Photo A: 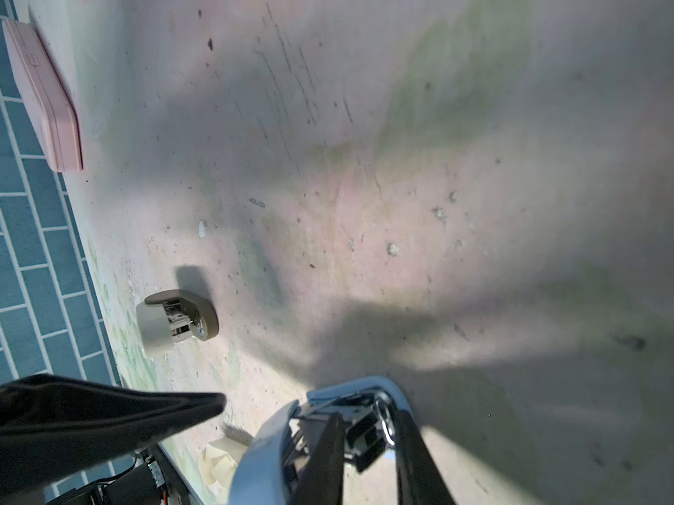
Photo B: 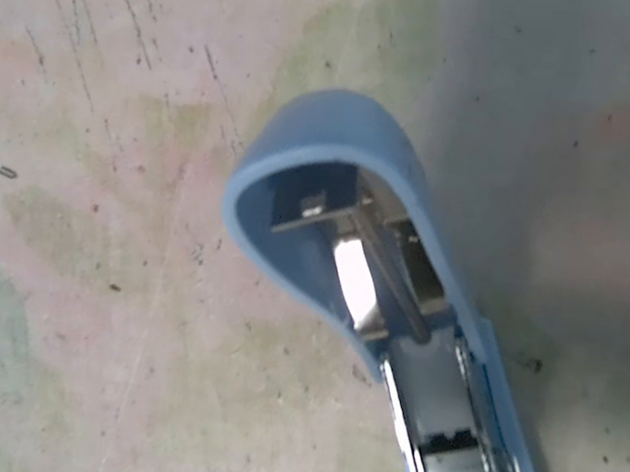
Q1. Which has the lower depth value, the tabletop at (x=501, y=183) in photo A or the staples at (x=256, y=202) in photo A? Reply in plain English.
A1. From the camera's viewpoint, the closer of the tabletop at (x=501, y=183) in photo A and the staples at (x=256, y=202) in photo A is the tabletop.

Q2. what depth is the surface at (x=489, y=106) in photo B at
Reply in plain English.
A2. The z-distance from the camera to the surface at (x=489, y=106) in photo B is 0.123 m.

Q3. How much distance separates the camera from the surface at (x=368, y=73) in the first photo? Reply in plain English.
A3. The surface at (x=368, y=73) in the first photo appears at a camera distance of 0.087 m.

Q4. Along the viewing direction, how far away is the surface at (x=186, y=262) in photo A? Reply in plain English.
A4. The camera depth at the surface at (x=186, y=262) in photo A is 0.227 m.

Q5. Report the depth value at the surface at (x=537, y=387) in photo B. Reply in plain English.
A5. The surface at (x=537, y=387) in photo B appears at a camera distance of 0.127 m.

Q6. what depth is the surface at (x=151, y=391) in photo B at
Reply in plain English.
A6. The camera is separated from the surface at (x=151, y=391) in photo B by 0.164 m.

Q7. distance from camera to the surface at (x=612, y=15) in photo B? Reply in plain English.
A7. From the lens, the surface at (x=612, y=15) in photo B is about 0.112 m away.

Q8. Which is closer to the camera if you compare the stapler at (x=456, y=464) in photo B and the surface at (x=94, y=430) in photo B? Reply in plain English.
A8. Measured from the camera, the closer of the stapler at (x=456, y=464) in photo B and the surface at (x=94, y=430) in photo B is the stapler at (x=456, y=464) in photo B.

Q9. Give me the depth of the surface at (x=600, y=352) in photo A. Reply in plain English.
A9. The surface at (x=600, y=352) in photo A appears at a camera distance of 0.057 m.

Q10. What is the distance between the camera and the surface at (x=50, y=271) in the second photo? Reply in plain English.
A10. The surface at (x=50, y=271) in the second photo sits 0.171 m from the camera.

